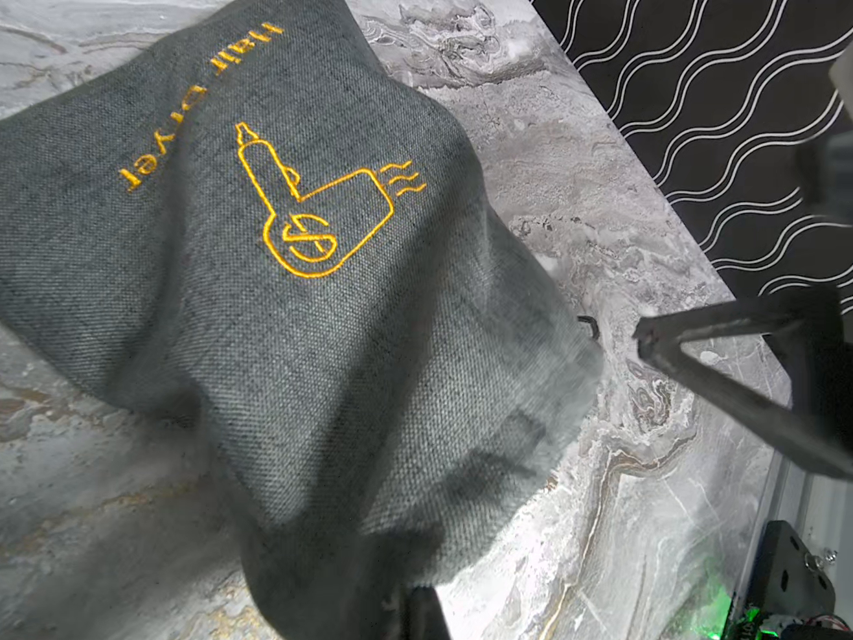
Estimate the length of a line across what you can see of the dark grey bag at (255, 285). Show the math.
True span ≈ 18.8 cm
Edges: (131, 408), (439, 106)
Span in pixels = sqrt((439 - 131)^2 + (408 - 106)^2) = 431 px
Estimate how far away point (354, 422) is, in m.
0.14
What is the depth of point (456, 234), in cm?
17.3
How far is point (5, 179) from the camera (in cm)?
16.4
